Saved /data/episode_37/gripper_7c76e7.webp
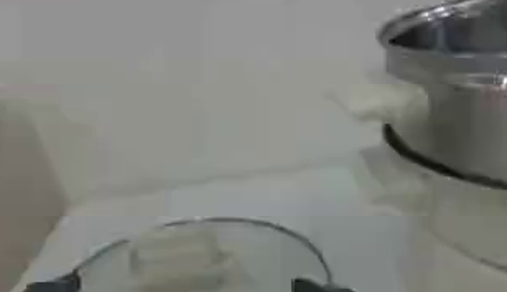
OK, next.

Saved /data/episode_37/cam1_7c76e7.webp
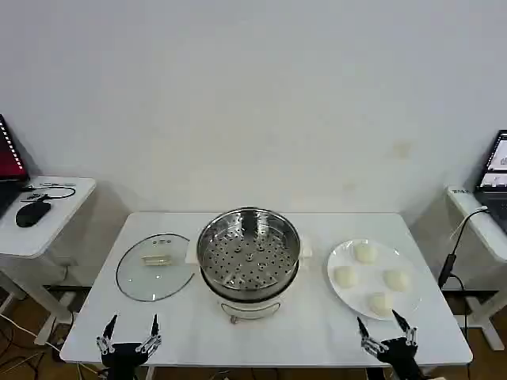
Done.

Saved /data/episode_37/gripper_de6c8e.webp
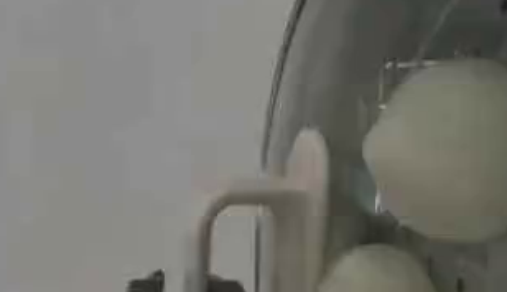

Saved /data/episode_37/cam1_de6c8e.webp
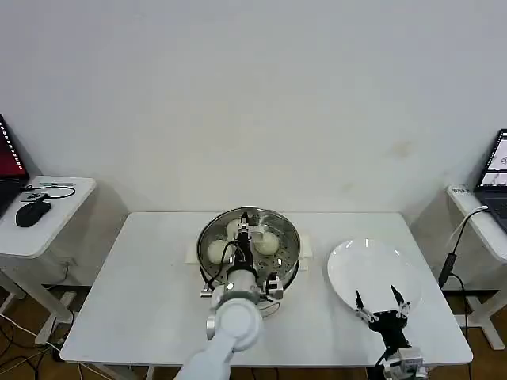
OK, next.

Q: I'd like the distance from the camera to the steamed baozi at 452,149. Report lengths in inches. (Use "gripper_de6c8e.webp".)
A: approximately 8.8 in
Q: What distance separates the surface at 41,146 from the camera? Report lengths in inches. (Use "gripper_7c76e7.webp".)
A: approximately 31.1 in
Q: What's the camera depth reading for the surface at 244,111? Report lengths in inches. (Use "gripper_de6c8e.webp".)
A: approximately 20.7 in
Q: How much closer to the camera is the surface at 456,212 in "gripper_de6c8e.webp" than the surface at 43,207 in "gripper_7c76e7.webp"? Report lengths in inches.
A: 23.2 in
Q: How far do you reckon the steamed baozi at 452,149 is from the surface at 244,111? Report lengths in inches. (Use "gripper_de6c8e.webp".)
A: approximately 12.5 in
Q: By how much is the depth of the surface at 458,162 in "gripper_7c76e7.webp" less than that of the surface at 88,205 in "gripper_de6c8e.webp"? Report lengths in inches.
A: 6.4 in
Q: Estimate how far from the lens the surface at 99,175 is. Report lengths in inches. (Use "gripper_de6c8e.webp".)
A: approximately 20.0 in
